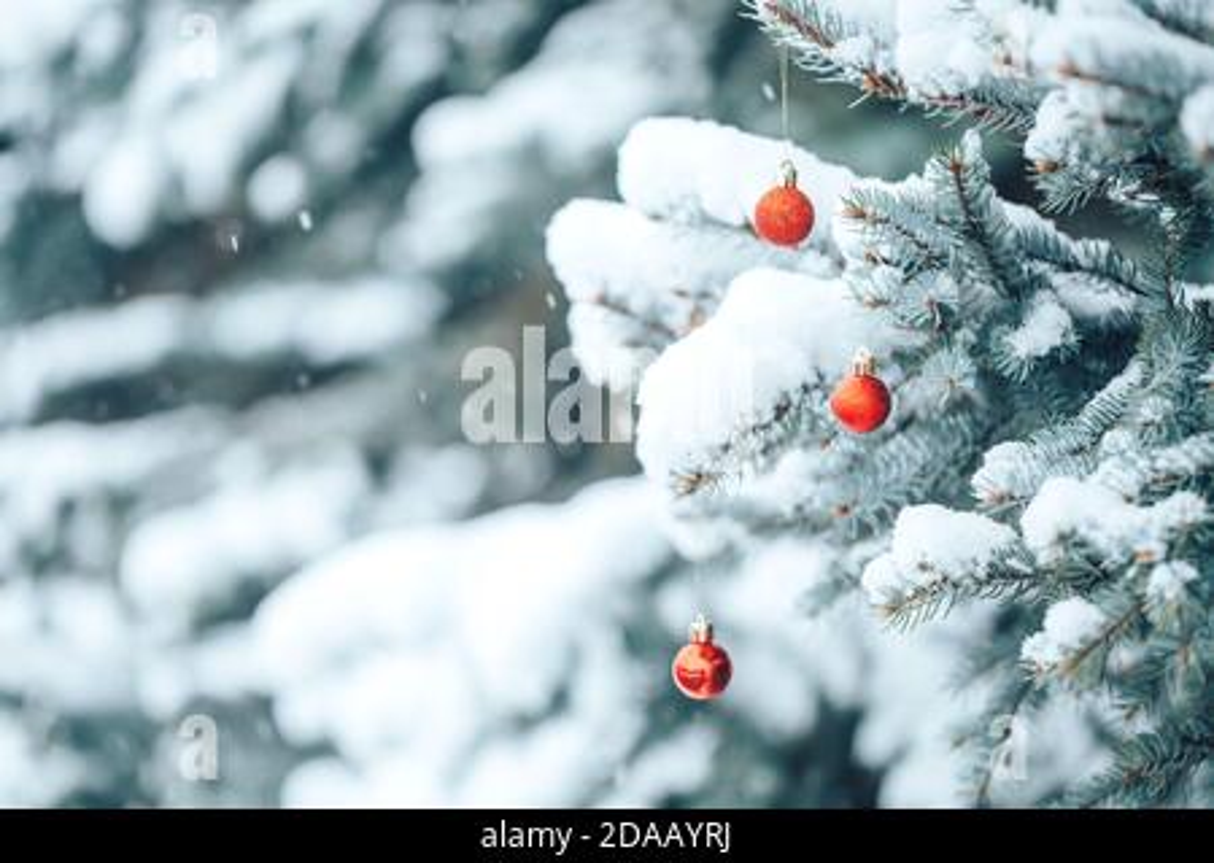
<question>Depth reading at the shiny red bauble located at (702, 664), in inches? Number only.</question>
<answer>37.8</answer>
<question>What's the grasp width for the shiny red bauble located at (702, 664), in inches? Number only.</question>
<answer>1.2</answer>
